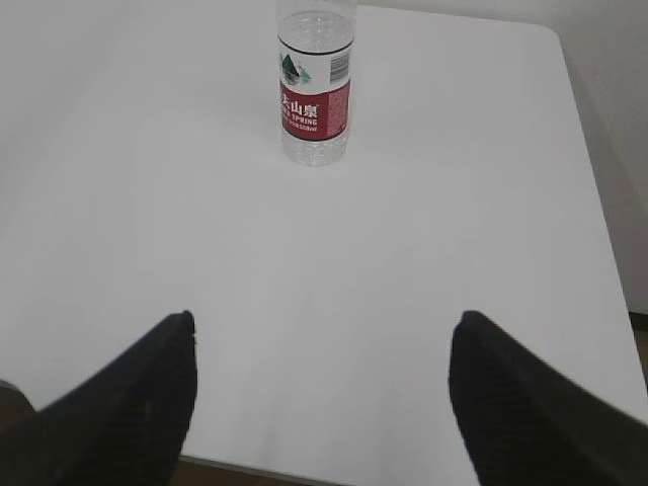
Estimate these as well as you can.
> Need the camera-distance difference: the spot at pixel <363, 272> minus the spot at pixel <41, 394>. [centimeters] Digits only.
7.1
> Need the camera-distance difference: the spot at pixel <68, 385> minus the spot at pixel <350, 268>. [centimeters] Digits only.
-6.8
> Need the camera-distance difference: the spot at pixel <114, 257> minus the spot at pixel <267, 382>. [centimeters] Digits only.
5.9
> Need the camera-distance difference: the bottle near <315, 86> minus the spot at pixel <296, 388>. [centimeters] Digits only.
6.4
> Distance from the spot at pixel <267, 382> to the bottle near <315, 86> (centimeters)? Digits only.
23.5
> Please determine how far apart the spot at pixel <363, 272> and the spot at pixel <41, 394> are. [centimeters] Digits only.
24.6
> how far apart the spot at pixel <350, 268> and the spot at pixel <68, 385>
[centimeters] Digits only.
22.0
